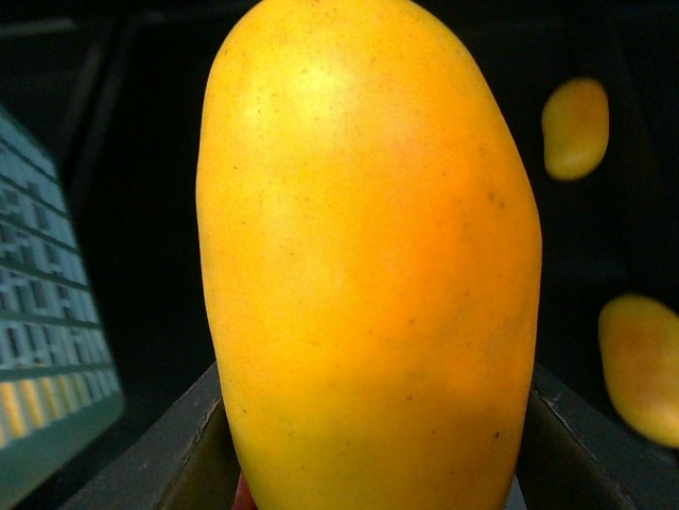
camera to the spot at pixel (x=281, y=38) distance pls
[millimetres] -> 63
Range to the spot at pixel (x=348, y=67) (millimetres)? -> 61
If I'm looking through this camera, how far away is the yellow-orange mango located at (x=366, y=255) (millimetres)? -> 59
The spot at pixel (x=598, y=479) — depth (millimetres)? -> 64
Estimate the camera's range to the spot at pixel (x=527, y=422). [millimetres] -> 80
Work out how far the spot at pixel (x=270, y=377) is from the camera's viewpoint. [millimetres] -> 63
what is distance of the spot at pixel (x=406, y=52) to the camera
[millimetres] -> 62
